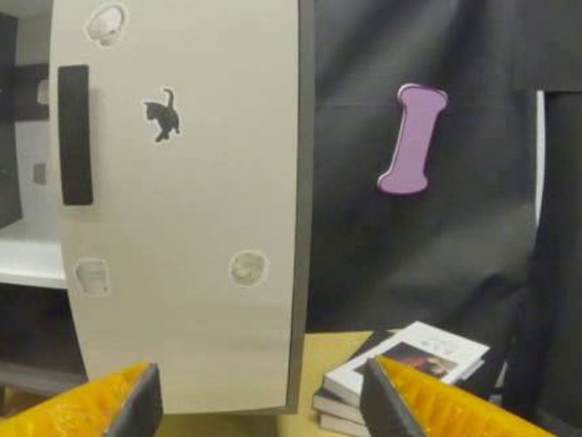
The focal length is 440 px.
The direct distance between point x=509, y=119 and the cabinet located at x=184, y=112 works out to 890 mm.
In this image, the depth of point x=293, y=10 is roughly 380 mm.
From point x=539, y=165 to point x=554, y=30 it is 400 mm.
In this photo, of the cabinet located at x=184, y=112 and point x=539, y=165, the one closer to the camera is the cabinet located at x=184, y=112.
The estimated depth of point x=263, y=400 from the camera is 510 mm.
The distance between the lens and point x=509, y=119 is 961 mm.
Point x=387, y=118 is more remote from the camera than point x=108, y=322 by 519 mm.
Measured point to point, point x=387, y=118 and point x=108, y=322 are 778 mm apart.
